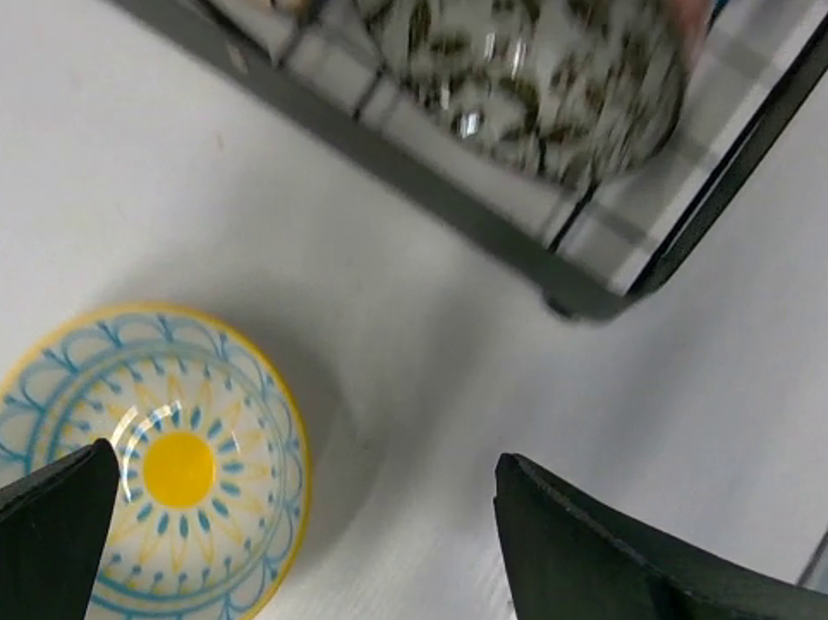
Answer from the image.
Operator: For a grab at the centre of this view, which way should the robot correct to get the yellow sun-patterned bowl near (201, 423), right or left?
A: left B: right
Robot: A
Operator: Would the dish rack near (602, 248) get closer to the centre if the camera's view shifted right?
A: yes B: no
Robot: A
